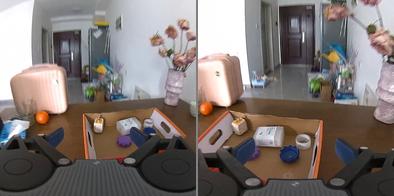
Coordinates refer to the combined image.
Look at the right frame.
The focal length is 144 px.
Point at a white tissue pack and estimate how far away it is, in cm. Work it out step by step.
Location: (269, 136)
Edge pixels: (254, 135), (284, 137)
Span in pixels = √((284 − 254)² + (137 − 135)²) = 30 px
True span ≈ 8.7 cm
Distance from the camera = focal length × true span / span in pixels = 144 × 8.7 / 30 = 41.8 cm
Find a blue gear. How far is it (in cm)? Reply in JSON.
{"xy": [289, 154], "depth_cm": 36.4}
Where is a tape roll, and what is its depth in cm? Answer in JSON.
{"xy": [303, 141], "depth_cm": 42.5}
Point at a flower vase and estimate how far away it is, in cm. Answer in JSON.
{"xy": [390, 96], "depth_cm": 44.6}
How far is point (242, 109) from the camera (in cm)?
62.3
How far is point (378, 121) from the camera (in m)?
0.515
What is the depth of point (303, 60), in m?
4.659
